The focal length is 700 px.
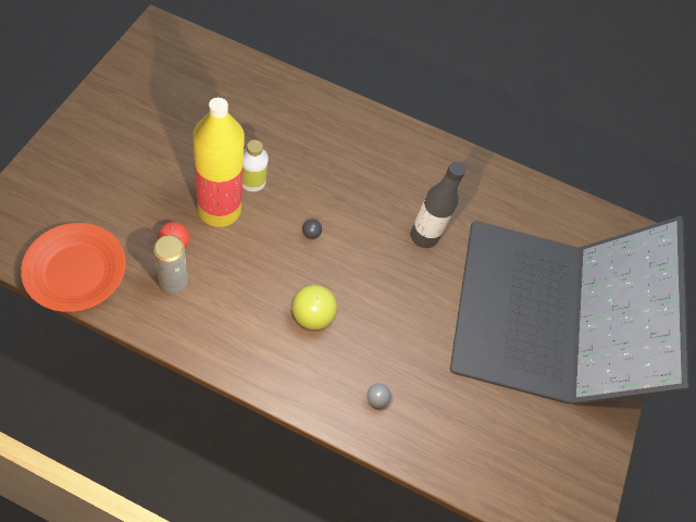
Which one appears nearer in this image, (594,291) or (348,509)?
(594,291)

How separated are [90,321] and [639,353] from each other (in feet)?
3.19

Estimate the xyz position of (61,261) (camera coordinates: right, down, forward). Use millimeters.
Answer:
(-538, 1, 1292)

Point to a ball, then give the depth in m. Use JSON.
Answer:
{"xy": [378, 395], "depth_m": 1.226}

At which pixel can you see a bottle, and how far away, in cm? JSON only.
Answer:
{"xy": [437, 208], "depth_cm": 131.4}

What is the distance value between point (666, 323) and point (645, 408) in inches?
38.89

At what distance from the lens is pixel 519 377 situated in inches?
51.83

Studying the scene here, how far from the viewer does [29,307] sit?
1.97 metres

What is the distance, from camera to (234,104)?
1.54 m

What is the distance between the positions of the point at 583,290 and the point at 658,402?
92.3cm

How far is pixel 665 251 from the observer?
131.9cm

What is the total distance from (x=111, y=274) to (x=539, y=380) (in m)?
0.82

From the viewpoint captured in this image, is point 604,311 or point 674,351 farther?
point 604,311

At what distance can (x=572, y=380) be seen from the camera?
1.33 metres

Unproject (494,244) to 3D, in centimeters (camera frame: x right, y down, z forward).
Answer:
(29.6, -3.4, 145.2)

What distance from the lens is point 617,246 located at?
4.618 feet

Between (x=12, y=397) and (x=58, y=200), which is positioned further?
(x=12, y=397)

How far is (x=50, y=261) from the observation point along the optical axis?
128.8 centimetres

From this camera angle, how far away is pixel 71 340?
6.361ft
